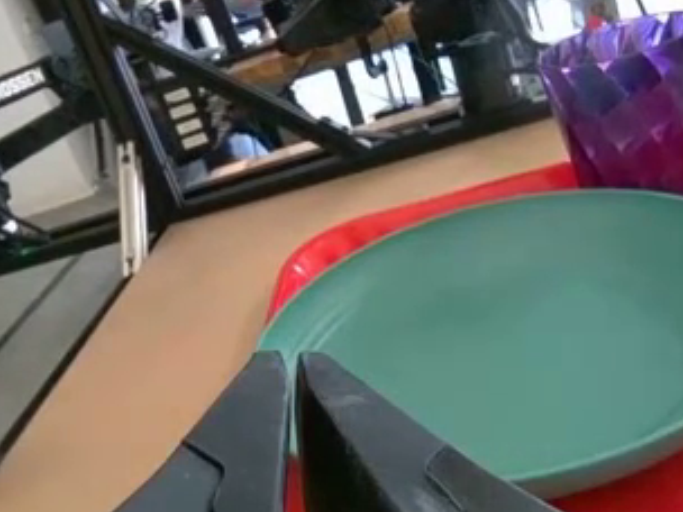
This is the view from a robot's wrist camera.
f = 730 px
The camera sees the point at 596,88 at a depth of 45 centimeters.
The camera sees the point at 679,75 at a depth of 44 centimeters.
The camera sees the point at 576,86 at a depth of 46 centimeters.
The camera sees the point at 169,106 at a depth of 88 centimeters.
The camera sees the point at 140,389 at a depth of 52 centimeters.
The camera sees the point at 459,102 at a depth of 83 centimeters.
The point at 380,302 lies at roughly 48 centimeters from the camera.
